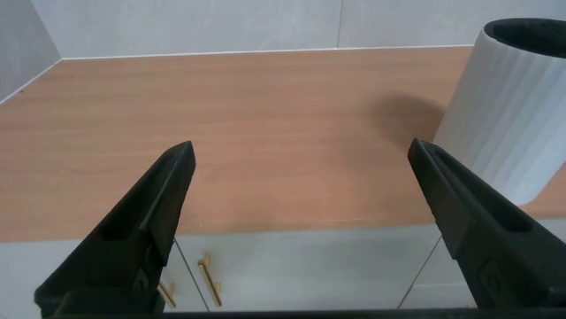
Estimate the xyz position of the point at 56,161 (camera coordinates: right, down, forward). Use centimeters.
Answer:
(-37.8, 0.0, 46.1)

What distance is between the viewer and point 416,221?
366mm

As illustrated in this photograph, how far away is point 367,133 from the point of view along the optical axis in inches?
20.14

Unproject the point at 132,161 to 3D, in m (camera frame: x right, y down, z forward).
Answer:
(-0.247, 0.000, 0.457)

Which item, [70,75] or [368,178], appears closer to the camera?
[368,178]

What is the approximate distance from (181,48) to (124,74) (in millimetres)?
175

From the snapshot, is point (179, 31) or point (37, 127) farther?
point (179, 31)

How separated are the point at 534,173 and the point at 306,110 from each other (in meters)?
0.366

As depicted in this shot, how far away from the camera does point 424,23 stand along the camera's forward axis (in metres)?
0.788

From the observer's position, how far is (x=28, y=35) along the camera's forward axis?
0.698 metres

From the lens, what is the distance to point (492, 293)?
0.078 metres

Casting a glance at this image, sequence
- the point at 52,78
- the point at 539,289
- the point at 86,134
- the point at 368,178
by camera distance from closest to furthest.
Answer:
the point at 539,289, the point at 368,178, the point at 86,134, the point at 52,78

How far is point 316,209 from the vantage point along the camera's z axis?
38.0 centimetres

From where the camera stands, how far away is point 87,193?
0.407m

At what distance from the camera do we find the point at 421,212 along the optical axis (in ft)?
1.231

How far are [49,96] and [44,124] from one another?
13.4cm

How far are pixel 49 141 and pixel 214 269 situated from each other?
0.383 m

